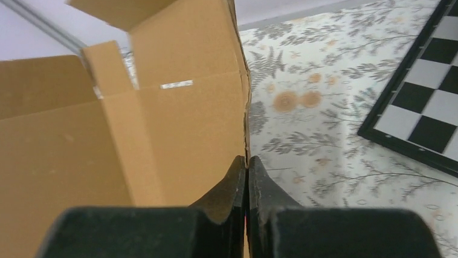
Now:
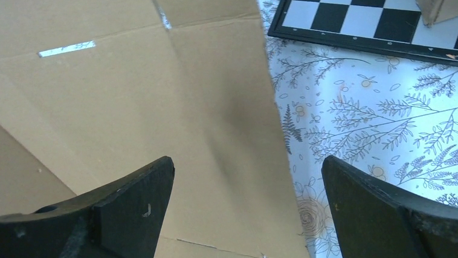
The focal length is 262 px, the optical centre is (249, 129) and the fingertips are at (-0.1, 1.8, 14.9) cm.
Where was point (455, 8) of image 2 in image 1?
out of view
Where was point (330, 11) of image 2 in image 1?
[433, 127]
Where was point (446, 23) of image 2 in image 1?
out of view
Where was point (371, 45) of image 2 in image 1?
out of view
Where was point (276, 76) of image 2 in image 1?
[356, 177]
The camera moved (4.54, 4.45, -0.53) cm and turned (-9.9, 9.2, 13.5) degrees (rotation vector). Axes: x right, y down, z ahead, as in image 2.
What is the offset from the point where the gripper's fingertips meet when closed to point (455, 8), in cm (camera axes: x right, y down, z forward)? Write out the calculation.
Same point in image 1: out of view, so can't triangulate
Estimated depth ≈ 23.6 cm
Right of the camera ≈ 18.8 cm
Down from the camera ≈ -11.0 cm
From the fingertips = (right, down, depth) - fingertips = (18.8, -11.0, 23.6) - (-0.1, 1.8, 14.9) = (18.9, -12.8, 8.7) cm
Between the fingers? no
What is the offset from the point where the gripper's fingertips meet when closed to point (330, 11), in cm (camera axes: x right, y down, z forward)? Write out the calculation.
Same point in image 1: (433, 127)
Lens distortion: small
Corrected for the turn = (433, 127) rotated by (9.9, -9.2, -13.5) degrees = (370, 48)
Disparity in x = 370 - 330 = 40 px
Pixels from centre = 370 - 249 = 121 px
Depth = (focal length · move right - pixels from centre · move ahead) / disparity = (262 · 4.54 - 121 · (-0.53)) / 40 = (1189.48 - (-64.13)) / 40 = 1253.61 / 40 = 31.3 cm
Right of the camera ≈ 9.7 cm
Down from the camera ≈ -14.2 cm
From the fingertips = (right, down, depth) - fingertips = (9.7, -14.2, 31.3) - (-0.1, 1.8, 14.9) = (9.8, -16.0, 16.4) cm
Between the fingers? no
